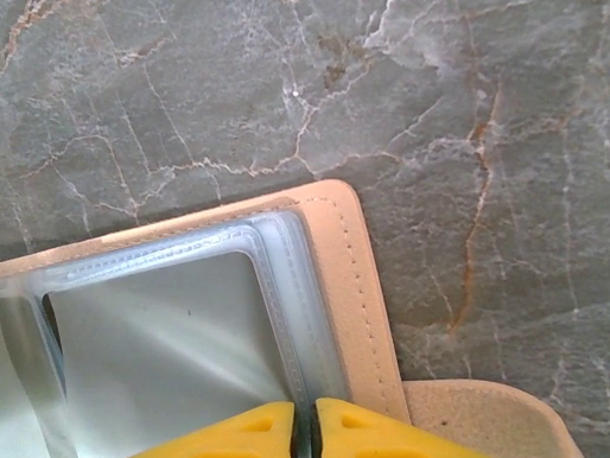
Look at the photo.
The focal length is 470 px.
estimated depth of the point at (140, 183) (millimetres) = 100
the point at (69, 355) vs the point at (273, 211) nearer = point at (273, 211)
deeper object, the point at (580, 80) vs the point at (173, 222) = point at (173, 222)
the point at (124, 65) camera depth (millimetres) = 96
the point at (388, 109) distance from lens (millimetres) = 80
